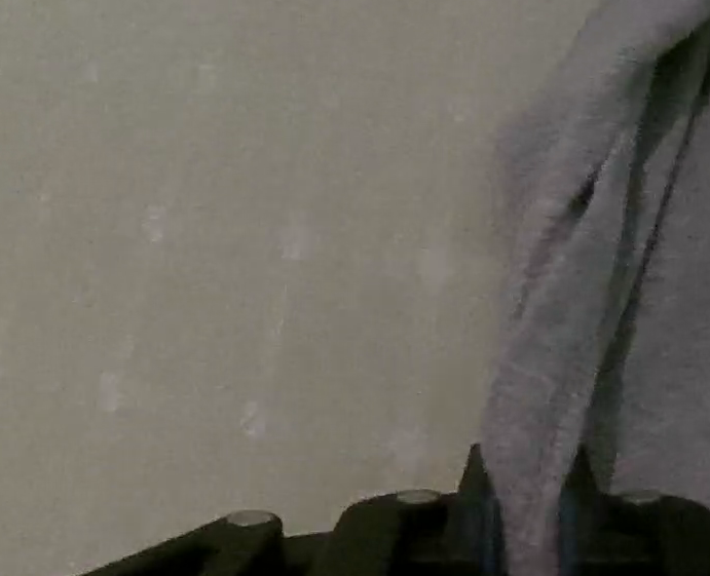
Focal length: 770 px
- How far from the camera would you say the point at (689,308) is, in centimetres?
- about 15.0 cm
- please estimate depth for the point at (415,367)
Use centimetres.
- about 16.8 cm
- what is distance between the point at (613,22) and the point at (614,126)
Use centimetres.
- about 3.0 cm
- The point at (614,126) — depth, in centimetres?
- about 15.0 cm
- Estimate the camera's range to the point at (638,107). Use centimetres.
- about 15.2 cm
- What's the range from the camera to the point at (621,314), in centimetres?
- about 14.8 cm
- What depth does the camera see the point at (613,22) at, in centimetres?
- about 16.0 cm
